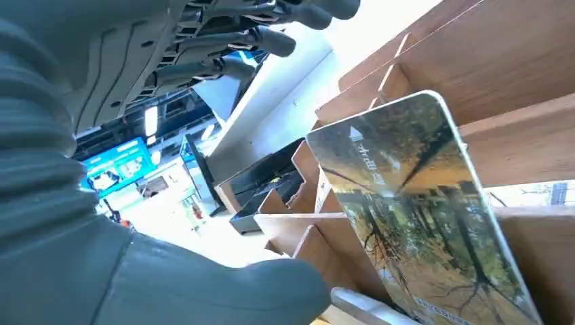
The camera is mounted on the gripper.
the camera and point (474, 47) more than 27cm apart? Yes or no?
=> no
Work out how far point (525, 105) is from point (500, 156). Answer in a sentence.
=> Point (500, 156) lies at a distance from point (525, 105) of about 2.6cm.
How far apart, point to point, are point (490, 92) and point (394, 79)? Answer in a sentence.
=> The vector from point (490, 92) to point (394, 79) has a length of 4.5cm.
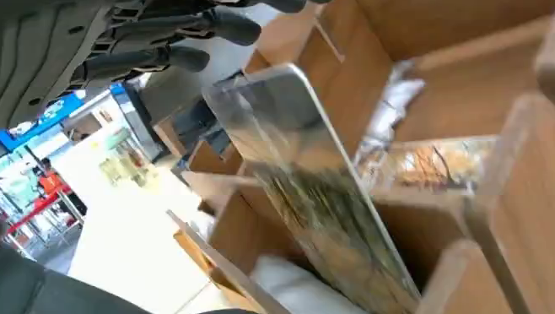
the camera and point (363, 163) more than 10cm apart? Yes or no?
=> yes
Work out how far point (283, 36) is from point (363, 163). Answer in a sentence.
=> Point (363, 163) lies at a distance from point (283, 36) of about 10.3cm.
How far apart, point to point, are point (364, 166) and point (539, 24)? Answer in a sentence.
=> The vector from point (364, 166) to point (539, 24) has a length of 7.2cm.
